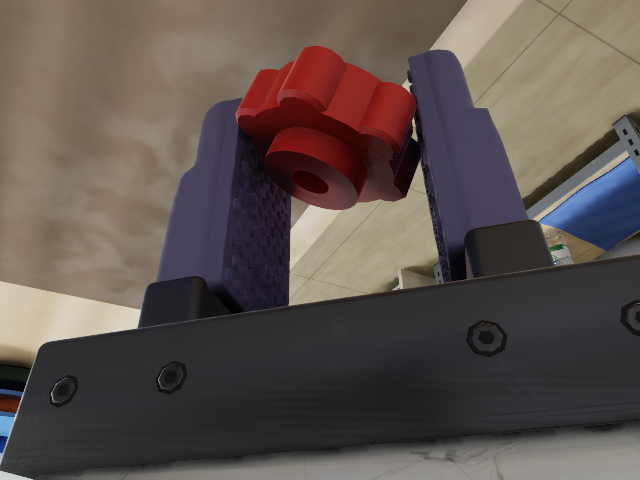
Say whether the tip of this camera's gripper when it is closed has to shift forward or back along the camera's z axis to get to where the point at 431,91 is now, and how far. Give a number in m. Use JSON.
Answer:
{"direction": "back", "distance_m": 0.028}

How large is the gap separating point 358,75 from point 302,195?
30 millimetres

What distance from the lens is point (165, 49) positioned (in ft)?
0.690

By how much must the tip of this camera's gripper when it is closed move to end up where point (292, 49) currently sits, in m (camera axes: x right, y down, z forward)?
(-0.017, -0.054, 0.083)

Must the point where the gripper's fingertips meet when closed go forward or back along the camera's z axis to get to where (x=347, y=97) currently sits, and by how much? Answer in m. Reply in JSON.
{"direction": "back", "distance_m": 0.033}

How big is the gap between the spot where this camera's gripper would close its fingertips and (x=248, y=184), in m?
0.033

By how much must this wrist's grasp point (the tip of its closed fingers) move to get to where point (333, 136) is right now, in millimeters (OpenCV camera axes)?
(-3, 6, -30)

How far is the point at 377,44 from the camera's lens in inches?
8.27

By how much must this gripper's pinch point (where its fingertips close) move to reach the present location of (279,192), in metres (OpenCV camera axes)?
(-0.016, 0.014, 0.005)

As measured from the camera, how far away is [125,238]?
317 millimetres

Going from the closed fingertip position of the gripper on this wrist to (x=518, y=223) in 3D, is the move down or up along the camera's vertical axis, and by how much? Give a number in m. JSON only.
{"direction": "down", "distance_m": 0.024}

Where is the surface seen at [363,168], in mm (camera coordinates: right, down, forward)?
(9, -15, 103)

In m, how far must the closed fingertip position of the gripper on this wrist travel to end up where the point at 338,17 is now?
0.095

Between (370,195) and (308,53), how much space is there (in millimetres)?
35

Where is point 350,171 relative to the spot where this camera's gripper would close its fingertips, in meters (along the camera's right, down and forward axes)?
(0.001, 0.013, -0.029)

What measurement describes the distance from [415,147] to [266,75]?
0.036 m

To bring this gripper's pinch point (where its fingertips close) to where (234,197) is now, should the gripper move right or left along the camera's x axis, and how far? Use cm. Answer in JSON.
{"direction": "left", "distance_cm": 2.3}

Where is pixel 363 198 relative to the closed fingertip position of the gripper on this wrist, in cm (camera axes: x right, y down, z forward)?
(0.5, 1.7, -1.1)

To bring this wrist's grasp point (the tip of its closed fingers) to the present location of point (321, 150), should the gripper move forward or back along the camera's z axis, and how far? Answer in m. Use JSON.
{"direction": "back", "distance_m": 0.031}

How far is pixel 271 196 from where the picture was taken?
4.88 inches
